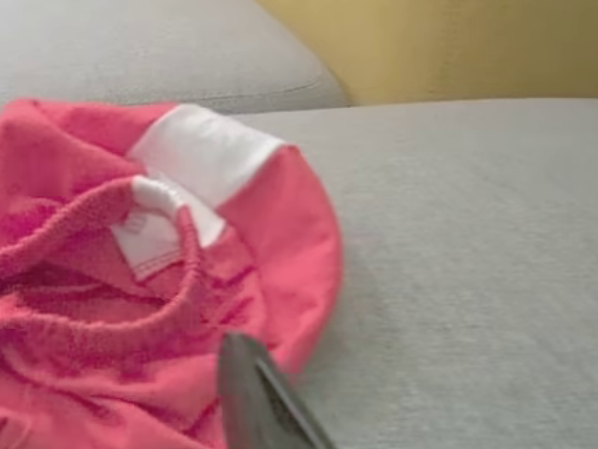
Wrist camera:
[INFO] estimated 3D distance, the elastic waistband at (69, 271) to point (566, 123): 33 cm
[INFO] the elastic waistband at (69, 271) z-depth: 23 cm
[INFO] camera range to point (410, 394): 23 cm
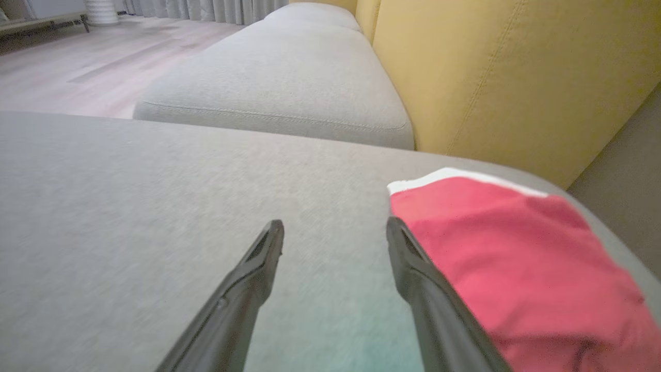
[INFO] estimated 3D distance, point (260, 276) to point (501, 338): 13 cm
[INFO] point (410, 248) z-depth: 10 cm
[INFO] camera range to the garment at (516, 258): 15 cm
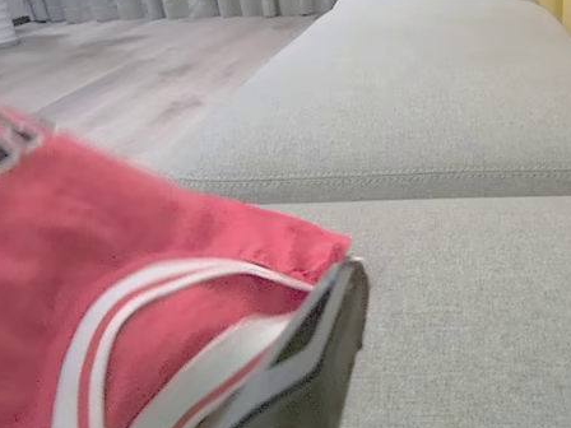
[INFO] estimated 3D distance, point (413, 208) to point (565, 284): 15 cm
[INFO] point (413, 208) z-depth: 44 cm
[INFO] camera range to point (478, 279): 33 cm
